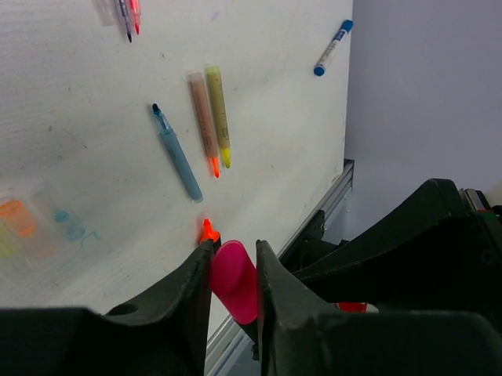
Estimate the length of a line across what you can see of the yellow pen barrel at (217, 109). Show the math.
Real size ~ 10.4 cm
Endpoints: (211, 66), (226, 167)
Apparent size = sqrt((226 - 211)**2 + (167 - 66)**2) = 102 px
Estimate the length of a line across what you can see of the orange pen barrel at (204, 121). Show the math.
Real size ~ 10.5 cm
Endpoints: (194, 73), (217, 177)
Apparent size = sqrt((217 - 194)**2 + (177 - 73)**2) = 107 px
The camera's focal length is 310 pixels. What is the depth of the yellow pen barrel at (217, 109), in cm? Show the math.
Distance from the camera = focal length * real size / apparent size = 310 * 10.4 / 102 = 31.6 cm
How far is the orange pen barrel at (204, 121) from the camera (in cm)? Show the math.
Distance from the camera = focal length * real size / apparent size = 310 * 10.5 / 107 = 30.4 cm
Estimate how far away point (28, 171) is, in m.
0.18
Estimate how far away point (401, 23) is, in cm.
55.8
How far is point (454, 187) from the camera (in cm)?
13.1
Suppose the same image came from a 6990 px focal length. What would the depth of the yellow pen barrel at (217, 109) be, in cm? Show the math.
Distance from the camera = focal length * real size / apparent size = 6990 * 10.4 / 102 = 712.7 cm
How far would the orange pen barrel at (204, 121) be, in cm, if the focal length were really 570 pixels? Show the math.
Distance from the camera = focal length * real size / apparent size = 570 * 10.5 / 107 = 55.9 cm
